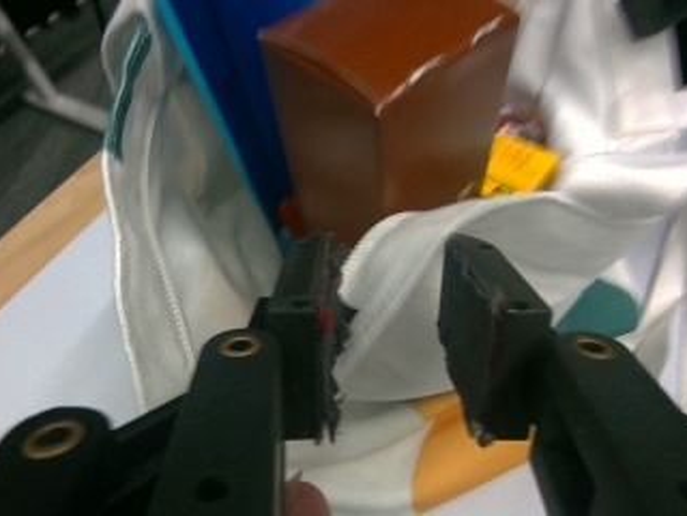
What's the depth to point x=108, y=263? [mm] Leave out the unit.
331

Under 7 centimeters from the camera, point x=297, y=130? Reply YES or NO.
NO.

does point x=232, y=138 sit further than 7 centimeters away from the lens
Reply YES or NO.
YES.

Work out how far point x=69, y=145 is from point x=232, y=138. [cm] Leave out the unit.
155.4

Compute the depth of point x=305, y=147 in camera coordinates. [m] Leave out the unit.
0.151

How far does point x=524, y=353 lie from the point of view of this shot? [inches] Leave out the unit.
3.0

